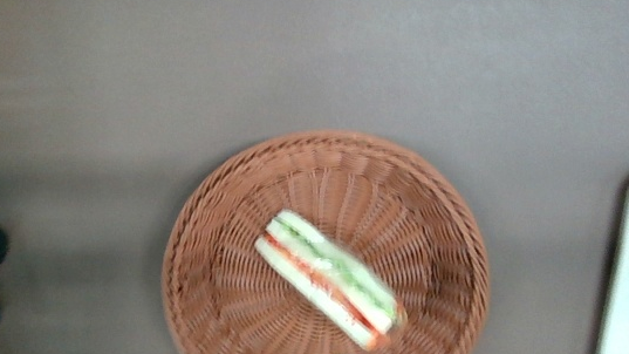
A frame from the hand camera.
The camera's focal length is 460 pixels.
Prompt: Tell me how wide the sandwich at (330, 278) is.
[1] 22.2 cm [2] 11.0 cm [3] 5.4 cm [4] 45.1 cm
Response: 3

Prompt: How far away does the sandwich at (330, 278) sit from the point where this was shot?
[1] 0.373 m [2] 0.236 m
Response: 1

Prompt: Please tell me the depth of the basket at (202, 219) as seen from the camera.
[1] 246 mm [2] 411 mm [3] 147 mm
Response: 2

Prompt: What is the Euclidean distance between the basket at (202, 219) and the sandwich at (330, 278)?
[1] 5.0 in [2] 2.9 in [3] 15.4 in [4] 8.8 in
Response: 1

